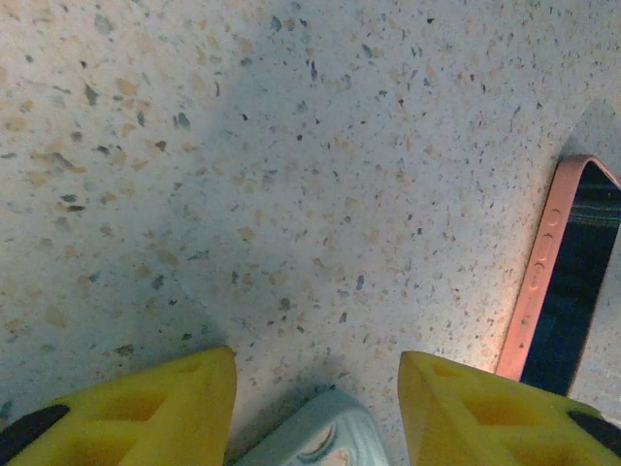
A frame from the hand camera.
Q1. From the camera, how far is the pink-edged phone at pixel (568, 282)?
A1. About 7.2 inches.

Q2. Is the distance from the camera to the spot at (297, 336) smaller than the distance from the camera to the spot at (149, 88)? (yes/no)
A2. No.

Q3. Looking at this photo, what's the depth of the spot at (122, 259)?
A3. About 3.0 inches.

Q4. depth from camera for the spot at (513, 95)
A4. About 5.9 inches.

